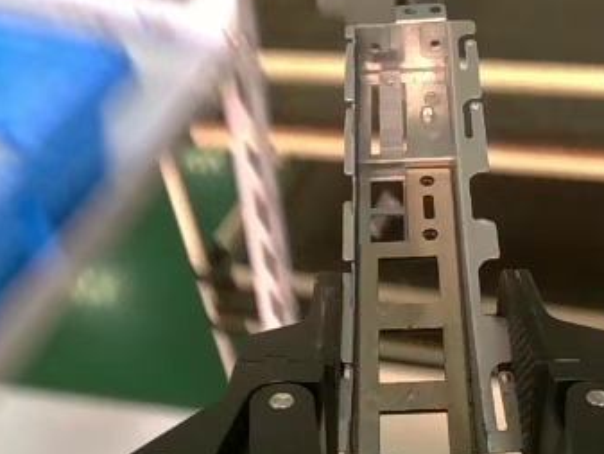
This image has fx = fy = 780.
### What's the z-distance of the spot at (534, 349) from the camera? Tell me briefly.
5.2 in, roughly.

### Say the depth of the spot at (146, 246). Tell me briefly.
I'd estimate 79.9 in.

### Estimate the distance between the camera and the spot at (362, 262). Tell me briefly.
6.8 in.

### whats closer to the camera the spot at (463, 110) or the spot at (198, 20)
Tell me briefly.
The spot at (463, 110) is nearer the lens.

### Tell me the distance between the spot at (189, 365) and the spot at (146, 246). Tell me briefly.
I get 16.3 in.

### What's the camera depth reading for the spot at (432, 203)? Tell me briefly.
Looks like 7.3 in.

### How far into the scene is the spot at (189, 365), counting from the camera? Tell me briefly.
Roughly 68.3 in from the viewpoint.

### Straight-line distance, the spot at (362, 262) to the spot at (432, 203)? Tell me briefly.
About 1.0 in, straight-line.

